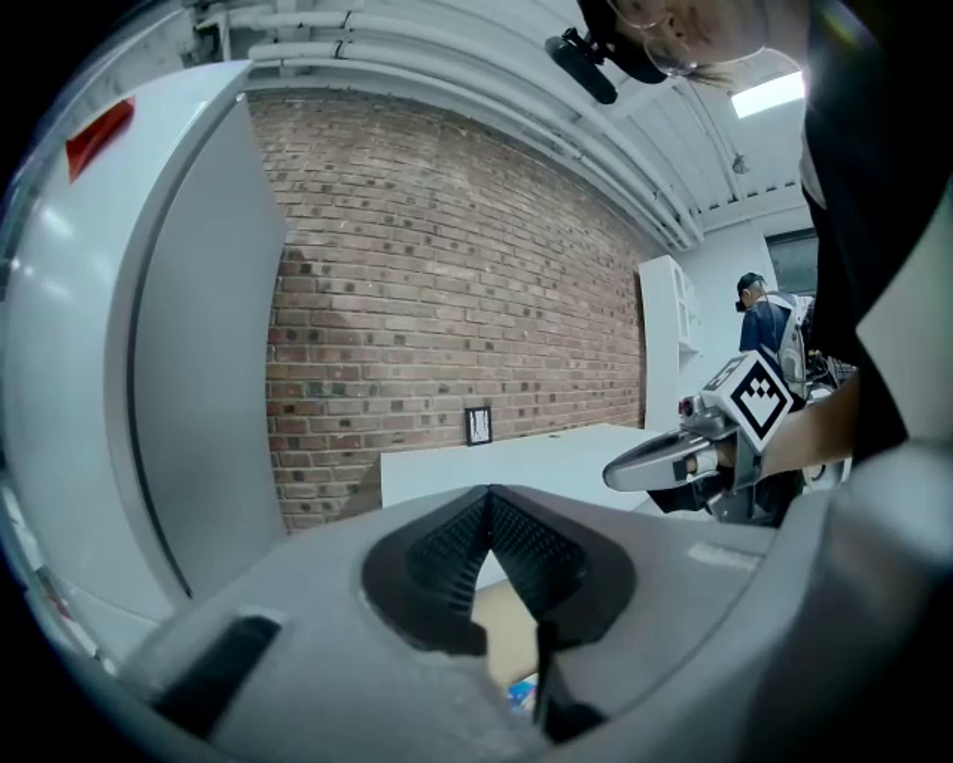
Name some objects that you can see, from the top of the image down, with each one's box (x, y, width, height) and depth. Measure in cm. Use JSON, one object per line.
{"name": "white shelf cabinet", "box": [639, 256, 62, 175], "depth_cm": 129.1}
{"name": "black picture frame", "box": [465, 407, 28, 40], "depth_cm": 87.5}

